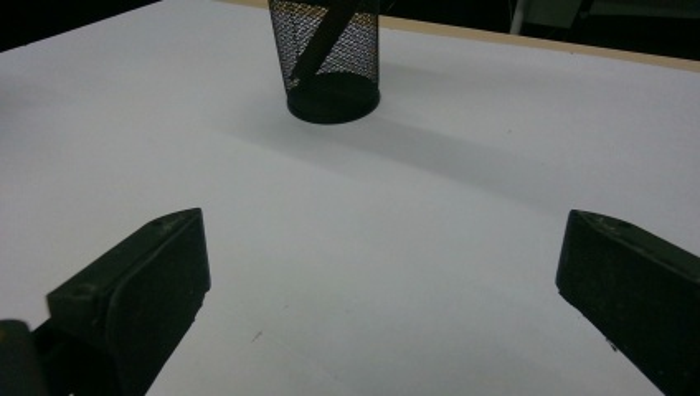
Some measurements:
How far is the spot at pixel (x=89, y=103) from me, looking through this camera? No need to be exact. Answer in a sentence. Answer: In camera coordinates, the spot at pixel (x=89, y=103) has a depth of 34 centimeters.
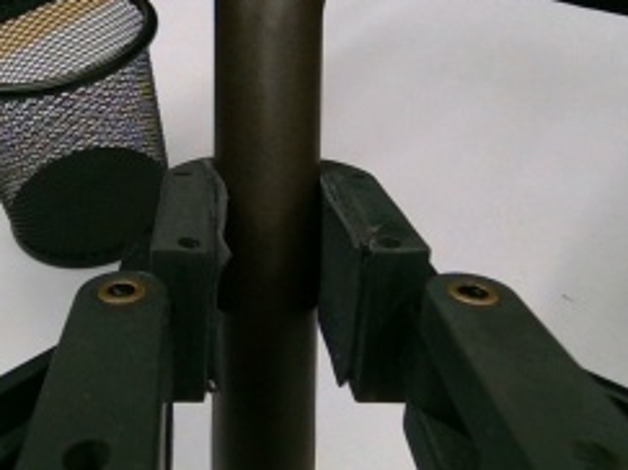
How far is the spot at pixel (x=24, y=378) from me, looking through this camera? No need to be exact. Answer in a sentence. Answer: In camera coordinates, the spot at pixel (x=24, y=378) has a depth of 7 centimeters.
